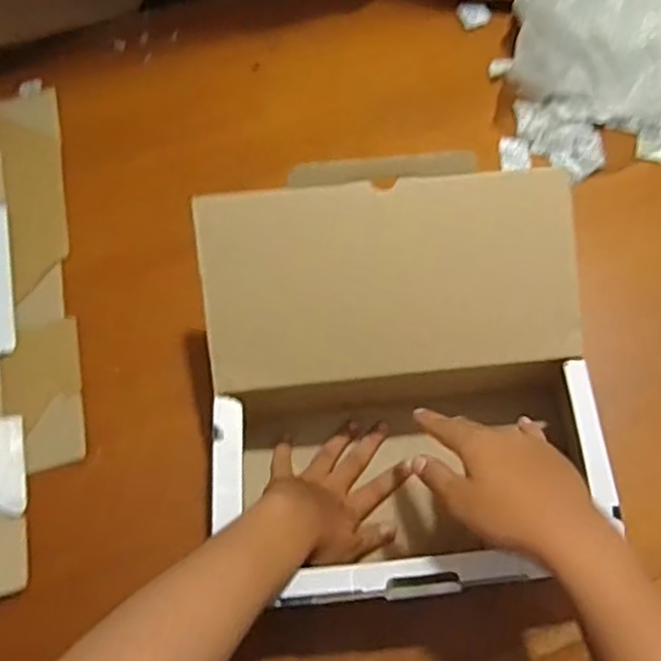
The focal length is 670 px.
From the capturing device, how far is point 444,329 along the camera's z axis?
0.508 metres

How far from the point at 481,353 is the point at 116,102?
49.9cm

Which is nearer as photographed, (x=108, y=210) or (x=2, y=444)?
(x=2, y=444)

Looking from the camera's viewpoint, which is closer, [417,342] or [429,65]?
[417,342]

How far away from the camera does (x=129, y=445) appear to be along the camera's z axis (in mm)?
618

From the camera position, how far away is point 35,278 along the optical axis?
67.2 centimetres

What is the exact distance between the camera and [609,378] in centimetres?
59.8

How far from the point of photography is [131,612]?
36.7 centimetres

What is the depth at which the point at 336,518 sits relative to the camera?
51.6 cm

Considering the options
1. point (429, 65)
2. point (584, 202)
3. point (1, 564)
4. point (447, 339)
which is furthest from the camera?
point (429, 65)

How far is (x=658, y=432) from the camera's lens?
1.886 ft

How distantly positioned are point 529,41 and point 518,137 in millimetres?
97

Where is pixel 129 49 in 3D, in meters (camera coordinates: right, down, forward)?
(-0.225, -0.321, 0.762)

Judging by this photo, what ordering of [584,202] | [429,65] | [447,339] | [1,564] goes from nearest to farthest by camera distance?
[447,339] → [1,564] → [584,202] → [429,65]

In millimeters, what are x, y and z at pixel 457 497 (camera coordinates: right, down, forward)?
(79, 100, 410)

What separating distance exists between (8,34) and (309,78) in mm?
314

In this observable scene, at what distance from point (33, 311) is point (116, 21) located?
1.169 feet

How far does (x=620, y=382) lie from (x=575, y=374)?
131 mm

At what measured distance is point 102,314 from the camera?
2.170 feet

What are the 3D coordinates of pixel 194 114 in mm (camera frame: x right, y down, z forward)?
(-146, -238, 735)

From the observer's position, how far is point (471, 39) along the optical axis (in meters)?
0.735

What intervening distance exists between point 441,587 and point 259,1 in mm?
674

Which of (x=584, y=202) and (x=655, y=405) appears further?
(x=584, y=202)
